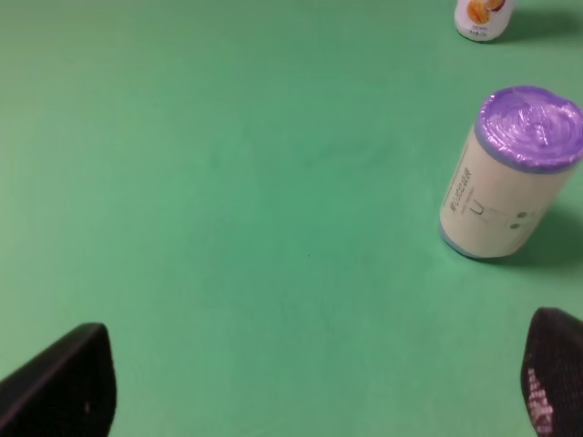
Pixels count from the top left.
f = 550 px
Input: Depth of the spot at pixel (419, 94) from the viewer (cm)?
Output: The spot at pixel (419, 94) sits about 44.6 cm away.
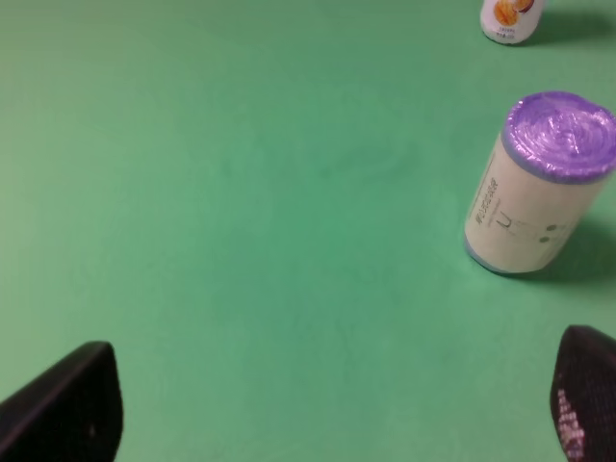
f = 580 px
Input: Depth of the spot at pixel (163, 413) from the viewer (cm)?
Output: The spot at pixel (163, 413) sits about 30.3 cm away.
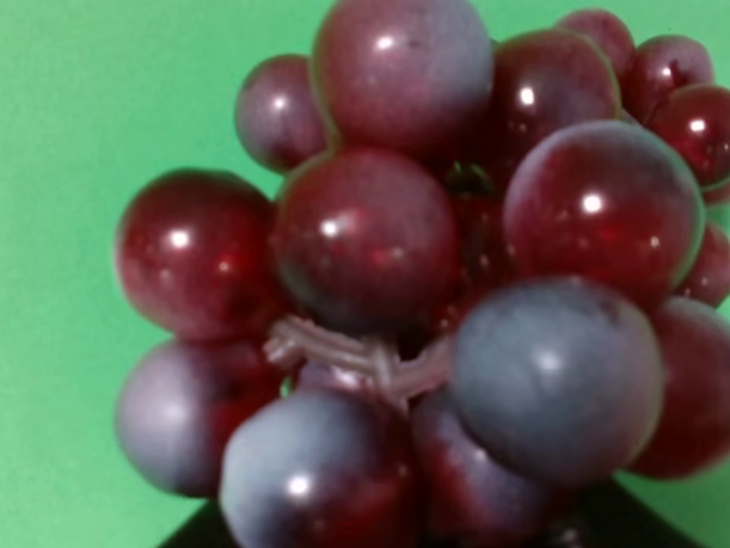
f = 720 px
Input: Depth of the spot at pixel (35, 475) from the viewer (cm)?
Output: The spot at pixel (35, 475) sits about 14.7 cm away.
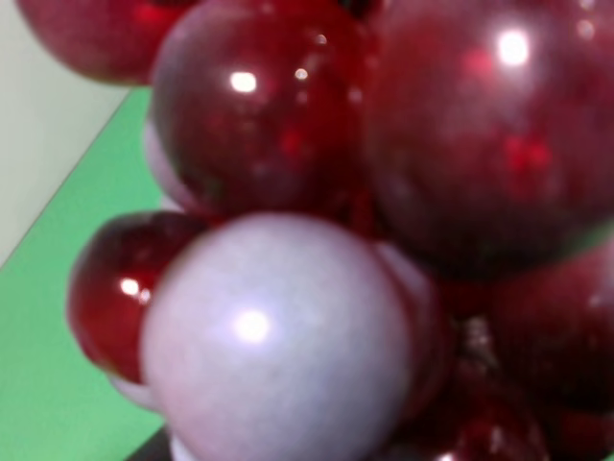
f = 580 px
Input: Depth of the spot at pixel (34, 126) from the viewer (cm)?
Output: The spot at pixel (34, 126) sits about 42.2 cm away.
